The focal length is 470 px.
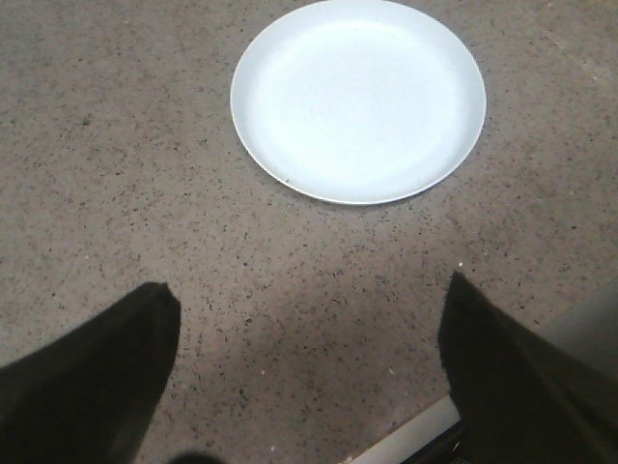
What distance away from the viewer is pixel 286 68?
37.1 cm

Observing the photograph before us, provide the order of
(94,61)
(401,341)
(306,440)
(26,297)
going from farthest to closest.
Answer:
(94,61)
(26,297)
(401,341)
(306,440)

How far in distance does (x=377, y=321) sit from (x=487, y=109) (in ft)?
0.587

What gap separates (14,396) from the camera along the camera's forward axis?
0.217ft

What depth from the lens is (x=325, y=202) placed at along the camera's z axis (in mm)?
326

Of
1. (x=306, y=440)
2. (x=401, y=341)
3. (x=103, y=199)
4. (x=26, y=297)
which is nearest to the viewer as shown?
(x=306, y=440)

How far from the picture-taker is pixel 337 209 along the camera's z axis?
1.063 feet

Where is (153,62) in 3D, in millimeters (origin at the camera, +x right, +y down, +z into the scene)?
(-126, -119, 384)

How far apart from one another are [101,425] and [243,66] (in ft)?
1.015

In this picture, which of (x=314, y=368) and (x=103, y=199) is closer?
(x=314, y=368)

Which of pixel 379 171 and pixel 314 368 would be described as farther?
pixel 379 171

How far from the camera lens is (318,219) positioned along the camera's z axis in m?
0.321

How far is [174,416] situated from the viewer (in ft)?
0.897

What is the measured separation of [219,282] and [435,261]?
5.50 inches

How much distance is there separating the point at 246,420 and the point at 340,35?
0.288 metres

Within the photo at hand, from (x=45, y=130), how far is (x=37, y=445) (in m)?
0.348

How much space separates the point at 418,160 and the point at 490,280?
93mm

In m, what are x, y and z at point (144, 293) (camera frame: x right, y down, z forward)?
(-0.035, 0.018, 0.101)

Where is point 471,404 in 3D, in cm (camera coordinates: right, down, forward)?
(3.3, 3.9, 9.6)

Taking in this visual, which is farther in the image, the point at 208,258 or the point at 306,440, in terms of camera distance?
the point at 208,258

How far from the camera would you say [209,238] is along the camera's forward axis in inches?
12.53

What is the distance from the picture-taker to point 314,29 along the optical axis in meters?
0.381

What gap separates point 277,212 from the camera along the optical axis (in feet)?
1.064
